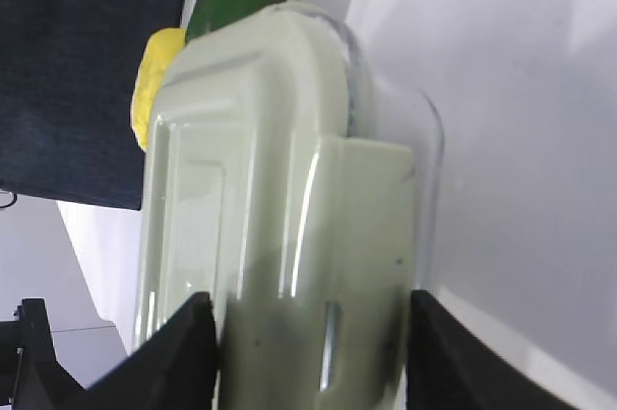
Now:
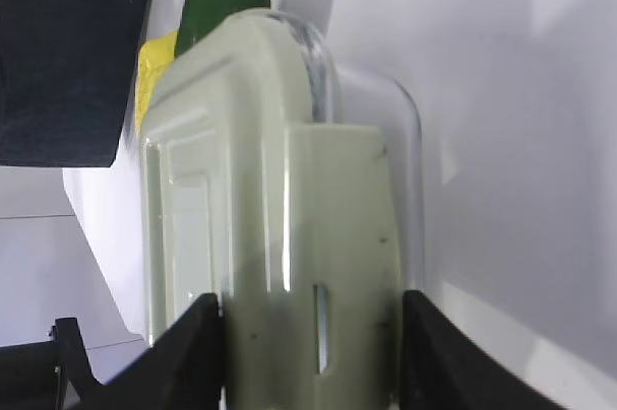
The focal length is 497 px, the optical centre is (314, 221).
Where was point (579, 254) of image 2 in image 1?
[590, 275]
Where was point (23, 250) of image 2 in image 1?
out of view
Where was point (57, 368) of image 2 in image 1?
[19, 349]
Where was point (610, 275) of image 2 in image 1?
out of view
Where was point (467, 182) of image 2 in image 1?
[480, 195]
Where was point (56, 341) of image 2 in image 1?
[21, 321]
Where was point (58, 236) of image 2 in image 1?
[35, 214]
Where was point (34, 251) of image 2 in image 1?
[8, 226]
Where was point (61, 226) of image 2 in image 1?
[39, 204]
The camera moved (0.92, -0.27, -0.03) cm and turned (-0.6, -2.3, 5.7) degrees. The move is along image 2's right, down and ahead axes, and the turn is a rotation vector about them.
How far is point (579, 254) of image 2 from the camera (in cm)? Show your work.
Match in image 1: (590, 275)
Lens distortion: small
Without the rotation = (590, 275) rotated by (0.6, 2.3, -5.7) degrees = (620, 242)
Disparity in x = 620 - 579 = 41 px
Pixels from centre = 620 - 314 = 306 px
Depth = (focal length * move right - pixels from centre * move ahead) / disparity = (497 * 0.92 - 306 * (-0.03)) / 41 = (457.24 - (-9.18)) / 41 = 466.42 / 41 = 11.4 cm
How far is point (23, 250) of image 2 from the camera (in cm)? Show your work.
Match in image 1: out of view, so can't triangulate
Depth by eye: about 121.0 cm
